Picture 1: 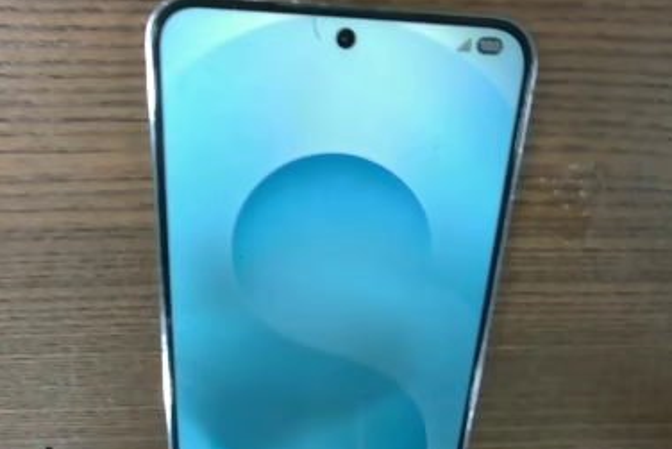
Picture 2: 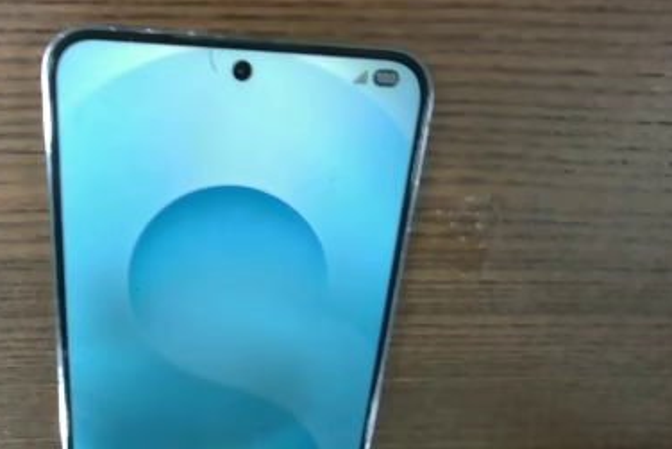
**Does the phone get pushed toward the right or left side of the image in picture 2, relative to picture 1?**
left

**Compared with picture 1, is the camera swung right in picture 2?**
yes

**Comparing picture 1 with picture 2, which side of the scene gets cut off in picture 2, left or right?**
left

